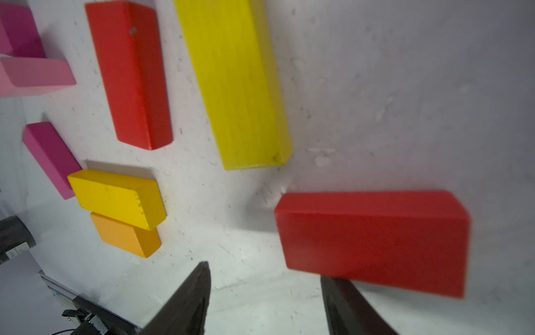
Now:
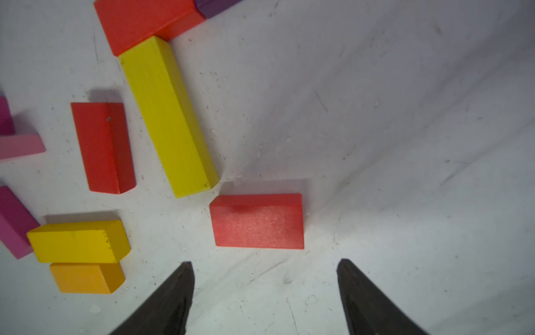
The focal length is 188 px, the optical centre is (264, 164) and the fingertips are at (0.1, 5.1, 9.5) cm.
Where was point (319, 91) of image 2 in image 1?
out of view
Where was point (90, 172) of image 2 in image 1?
[117, 117]
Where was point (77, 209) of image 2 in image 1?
[113, 160]
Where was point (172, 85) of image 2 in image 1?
out of view
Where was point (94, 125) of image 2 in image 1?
[115, 41]
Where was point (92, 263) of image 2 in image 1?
[127, 223]
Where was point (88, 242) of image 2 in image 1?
[121, 201]
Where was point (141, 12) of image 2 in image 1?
out of view
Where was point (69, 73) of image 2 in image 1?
out of view
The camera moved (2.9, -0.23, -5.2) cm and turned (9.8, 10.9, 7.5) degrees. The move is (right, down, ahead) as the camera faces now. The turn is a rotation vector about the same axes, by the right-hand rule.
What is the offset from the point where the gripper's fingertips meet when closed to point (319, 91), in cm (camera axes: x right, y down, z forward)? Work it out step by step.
In image 1: out of view, so can't triangulate
Depth by eye ≈ 11.0 cm
Right of the camera ≈ 3.3 cm
Down from the camera ≈ -4.0 cm
From the fingertips = (right, down, depth) - fingertips = (3.3, -4.0, 11.0) - (0.1, 5.1, 9.5) = (3.2, -9.1, 1.5) cm
Between the fingers? no
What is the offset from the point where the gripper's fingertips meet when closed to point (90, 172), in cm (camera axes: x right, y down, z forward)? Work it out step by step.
In image 1: (117, 117)
Lens distortion: small
With the camera's turn undone = (117, 117) rotated by (-9.8, -10.9, -7.5) degrees = (49, 170)
Disparity in x = 49 - 90 = -41 px
Pixels from centre = 49 - 264 = -215 px
Depth = (focal length · move right - pixels from centre · move ahead) / disparity = (188 · 2.9 - (-215) · (-5.2)) / (-41) = (545.2 - 1118) / (-41) = -572.8 / (-41) = 14.0 cm
Right of the camera = (x - centre x) · depth / focal length = (90 - 264) · 14.0 / 188 = -13.0 cm
Down from the camera = (y - centre y) · depth / focal length = (172 - 164) · 14.0 / 188 = 0.6 cm
From the fingertips = (right, down, depth) - fingertips = (-13.0, 0.6, 14.0) - (0.1, 5.1, 9.5) = (-13.1, -4.5, 4.5) cm
Between the fingers? no
